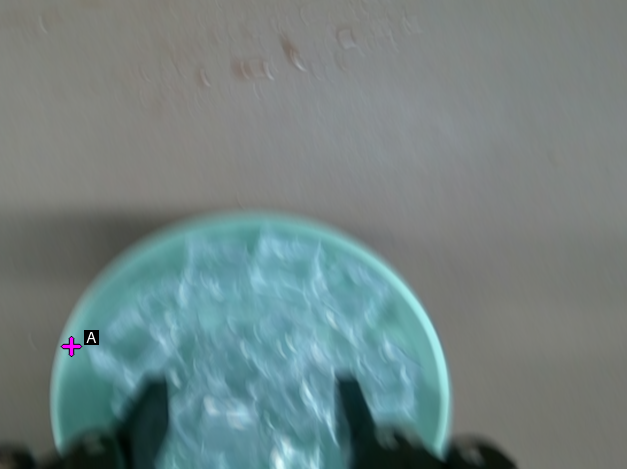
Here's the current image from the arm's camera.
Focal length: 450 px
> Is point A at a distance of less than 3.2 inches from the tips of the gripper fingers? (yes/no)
yes
